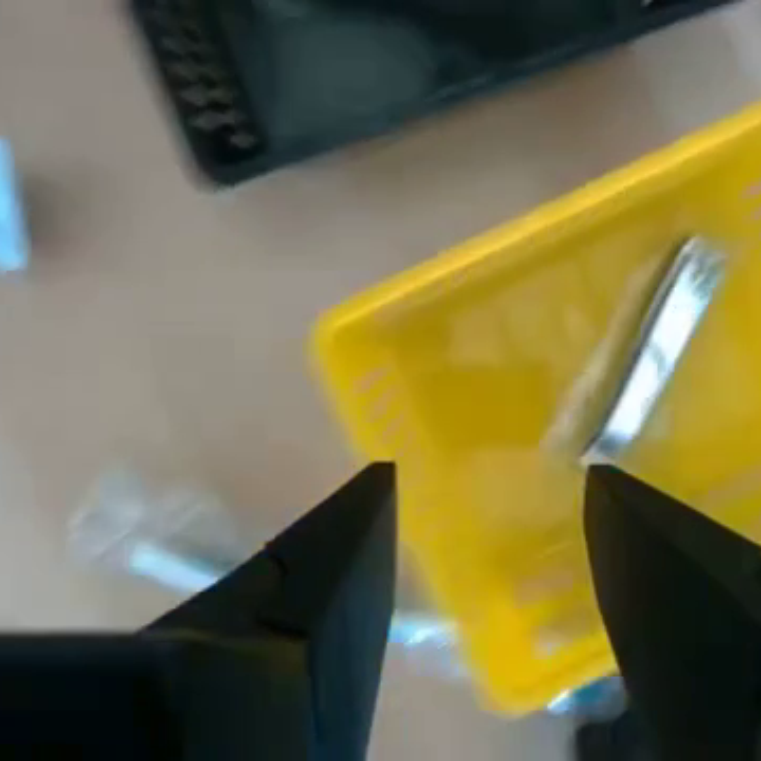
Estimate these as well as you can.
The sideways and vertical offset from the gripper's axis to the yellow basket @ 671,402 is 6.7 cm to the right and 3.1 cm down.
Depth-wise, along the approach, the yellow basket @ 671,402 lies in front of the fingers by 11.3 cm.
